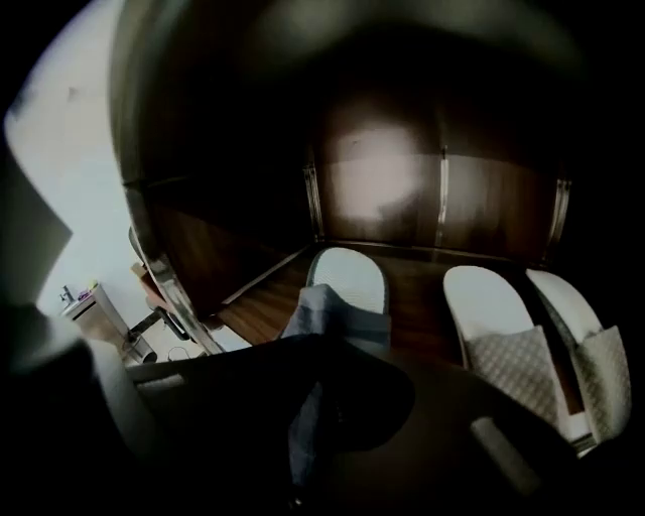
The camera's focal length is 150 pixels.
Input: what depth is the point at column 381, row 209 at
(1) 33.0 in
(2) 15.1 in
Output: (2)
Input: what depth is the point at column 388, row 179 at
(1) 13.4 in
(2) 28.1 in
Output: (1)
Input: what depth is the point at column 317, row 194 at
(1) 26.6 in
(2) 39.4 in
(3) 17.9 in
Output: (3)
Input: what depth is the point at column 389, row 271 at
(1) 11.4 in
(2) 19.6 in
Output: (1)
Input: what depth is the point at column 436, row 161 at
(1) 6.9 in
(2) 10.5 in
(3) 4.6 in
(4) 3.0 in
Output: (2)
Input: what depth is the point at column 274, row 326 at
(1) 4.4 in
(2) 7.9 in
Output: (2)
